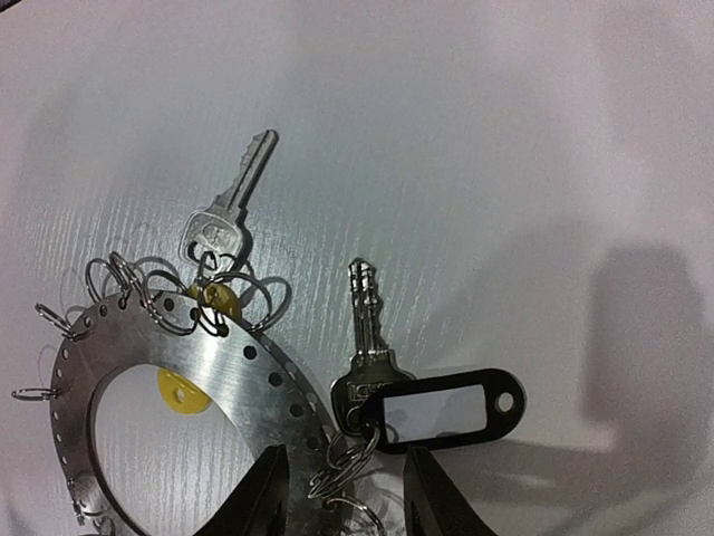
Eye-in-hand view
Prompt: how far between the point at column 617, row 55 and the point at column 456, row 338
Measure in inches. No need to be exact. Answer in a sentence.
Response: The vector from the point at column 617, row 55 to the point at column 456, row 338 has a length of 4 in.

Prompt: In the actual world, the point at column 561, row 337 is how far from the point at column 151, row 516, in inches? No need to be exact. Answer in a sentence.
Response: The distance from the point at column 561, row 337 to the point at column 151, row 516 is 6 in.

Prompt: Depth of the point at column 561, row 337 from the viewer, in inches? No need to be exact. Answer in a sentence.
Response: Looking through the camera, the point at column 561, row 337 is about 4 in away.

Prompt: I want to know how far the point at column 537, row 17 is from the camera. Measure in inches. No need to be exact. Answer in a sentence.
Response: The estimated depth of the point at column 537, row 17 from the camera is 4 in.

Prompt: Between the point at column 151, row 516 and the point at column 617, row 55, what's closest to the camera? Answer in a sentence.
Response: Comparing how far the point at column 151, row 516 and the point at column 617, row 55 are from the camera, the nearer is the point at column 617, row 55.

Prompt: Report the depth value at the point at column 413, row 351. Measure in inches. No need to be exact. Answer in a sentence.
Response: Looking through the camera, the point at column 413, row 351 is about 4 in away.

